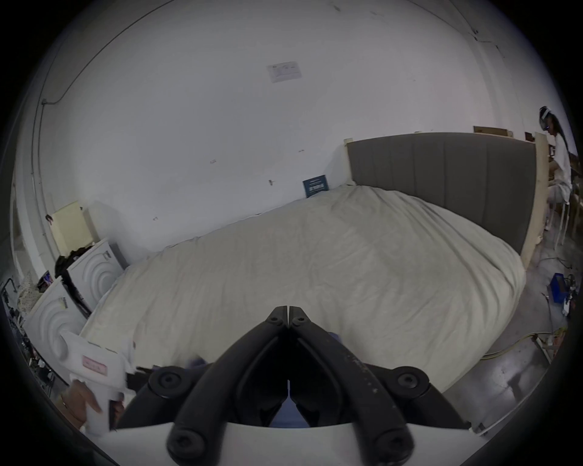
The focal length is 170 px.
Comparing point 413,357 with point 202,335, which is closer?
point 413,357

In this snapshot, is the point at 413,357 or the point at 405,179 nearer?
the point at 413,357

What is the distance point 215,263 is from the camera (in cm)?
68.1

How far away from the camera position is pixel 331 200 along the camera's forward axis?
940 millimetres

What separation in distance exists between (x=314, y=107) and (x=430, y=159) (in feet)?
3.02

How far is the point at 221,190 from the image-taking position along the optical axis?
1137mm

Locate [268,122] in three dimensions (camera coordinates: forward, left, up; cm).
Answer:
(101.5, 16.1, 75.8)

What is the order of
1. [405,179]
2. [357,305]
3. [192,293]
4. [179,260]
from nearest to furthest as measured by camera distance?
[357,305], [192,293], [405,179], [179,260]

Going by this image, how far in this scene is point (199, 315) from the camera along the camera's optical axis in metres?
0.42

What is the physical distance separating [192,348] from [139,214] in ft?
4.37

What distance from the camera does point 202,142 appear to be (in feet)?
3.23

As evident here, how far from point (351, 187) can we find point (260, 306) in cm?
94.2

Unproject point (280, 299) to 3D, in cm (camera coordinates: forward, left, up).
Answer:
(41.5, 2.8, -16.8)

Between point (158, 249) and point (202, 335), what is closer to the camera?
point (202, 335)

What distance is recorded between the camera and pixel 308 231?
0.69 m

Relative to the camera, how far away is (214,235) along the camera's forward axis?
1038 mm

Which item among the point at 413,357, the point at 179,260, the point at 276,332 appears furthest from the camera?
the point at 179,260

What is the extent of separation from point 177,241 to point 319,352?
4.846 feet

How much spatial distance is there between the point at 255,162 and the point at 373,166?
0.76 m

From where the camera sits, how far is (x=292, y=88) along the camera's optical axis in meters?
0.94

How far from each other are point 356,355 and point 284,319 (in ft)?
0.82

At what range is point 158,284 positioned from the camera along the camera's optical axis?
63.1cm

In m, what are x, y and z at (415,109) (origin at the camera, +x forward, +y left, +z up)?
(1.074, -1.181, 1.181)
